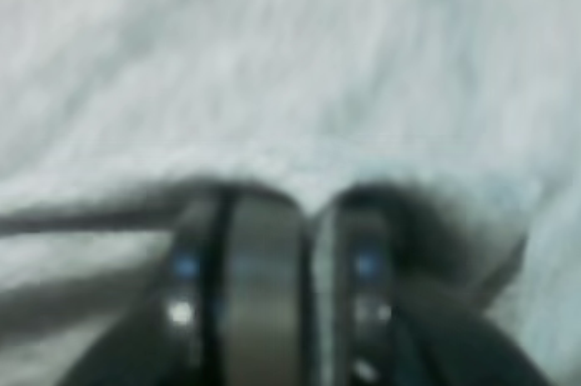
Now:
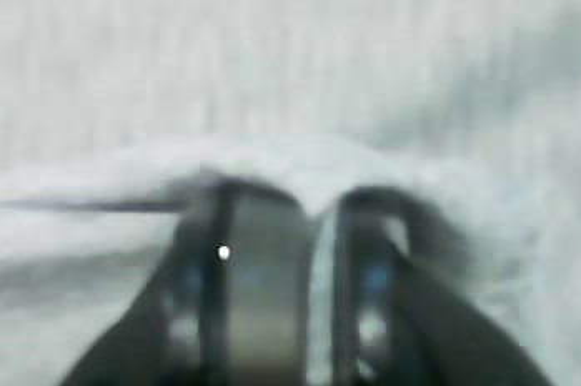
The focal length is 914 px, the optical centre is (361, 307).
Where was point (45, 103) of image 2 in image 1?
out of view
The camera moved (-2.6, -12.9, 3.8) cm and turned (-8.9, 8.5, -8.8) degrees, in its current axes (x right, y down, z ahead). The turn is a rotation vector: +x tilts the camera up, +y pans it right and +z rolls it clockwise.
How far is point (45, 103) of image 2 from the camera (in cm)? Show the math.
In image 1: out of view, so can't triangulate
Estimated depth ≈ 16.5 cm
